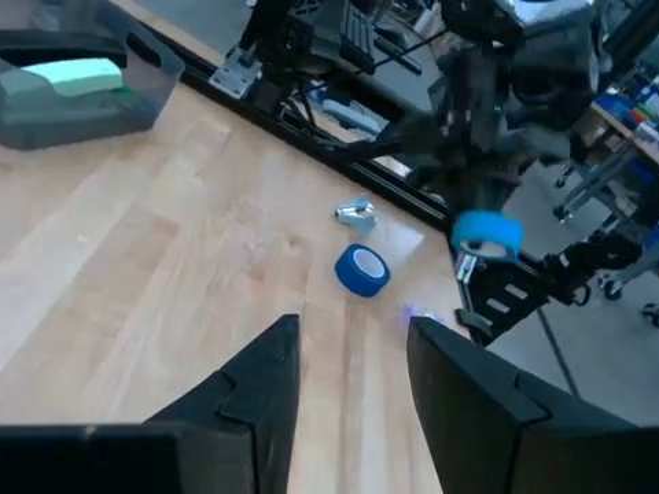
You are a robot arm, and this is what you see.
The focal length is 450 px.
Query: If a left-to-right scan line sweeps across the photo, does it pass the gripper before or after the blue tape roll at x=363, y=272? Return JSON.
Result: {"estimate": "before"}
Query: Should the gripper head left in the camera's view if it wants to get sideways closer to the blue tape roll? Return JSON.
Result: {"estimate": "no"}
